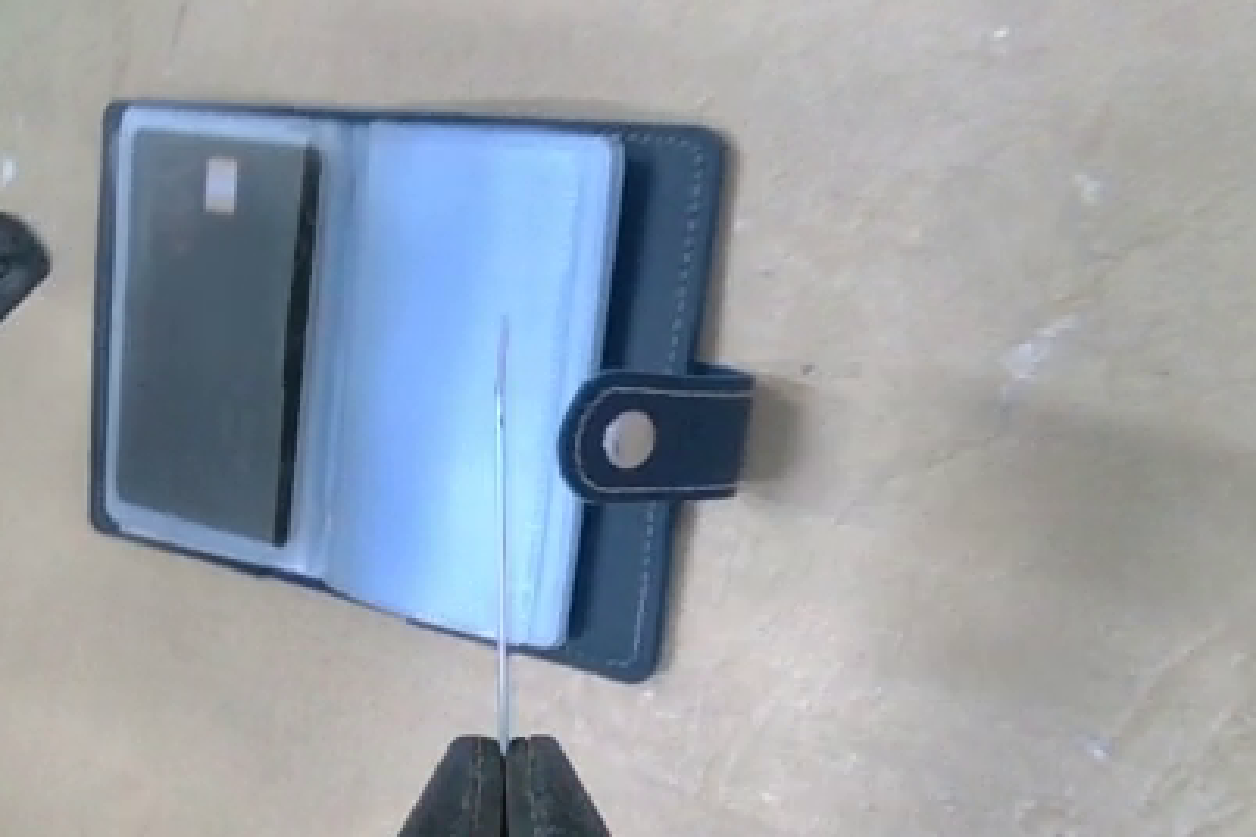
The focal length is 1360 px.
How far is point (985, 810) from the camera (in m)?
0.235
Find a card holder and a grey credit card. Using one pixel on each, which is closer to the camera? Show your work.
Card holder: at (498, 238), depth ≈ 25.6 cm
Grey credit card: at (223, 195), depth ≈ 29.2 cm
Comparison: 25.6 < 29.2
Closer to the camera: card holder
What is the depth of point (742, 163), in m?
0.240
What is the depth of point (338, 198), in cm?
27.6
